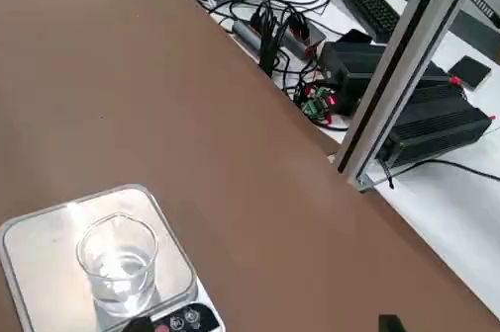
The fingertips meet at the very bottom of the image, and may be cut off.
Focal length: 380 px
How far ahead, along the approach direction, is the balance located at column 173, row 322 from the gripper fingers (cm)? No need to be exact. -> Approximately 19 centimeters.
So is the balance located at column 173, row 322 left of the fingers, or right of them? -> Left.
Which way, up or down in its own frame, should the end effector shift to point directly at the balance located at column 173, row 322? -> Down.
